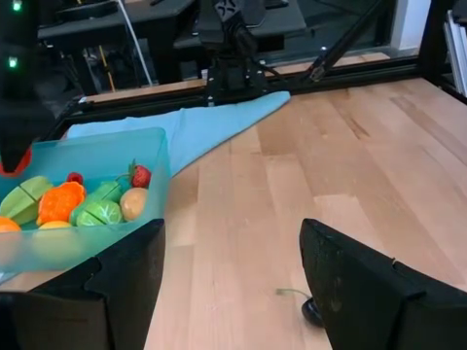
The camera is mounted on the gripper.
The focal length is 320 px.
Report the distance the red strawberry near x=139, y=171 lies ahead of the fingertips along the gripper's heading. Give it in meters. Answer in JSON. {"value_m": 0.298}
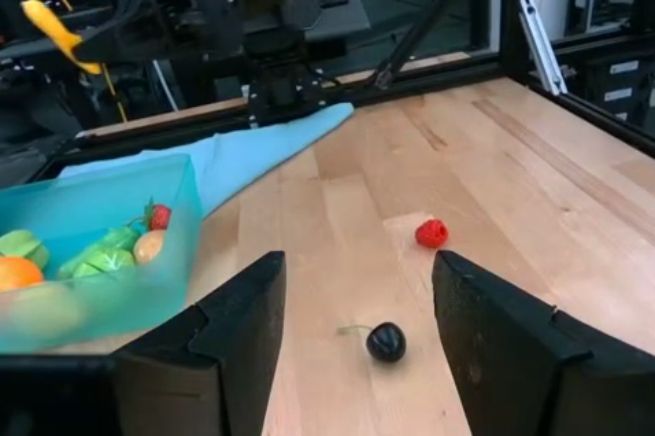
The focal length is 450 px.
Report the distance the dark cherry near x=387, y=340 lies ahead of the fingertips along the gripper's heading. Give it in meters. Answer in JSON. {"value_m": 0.134}
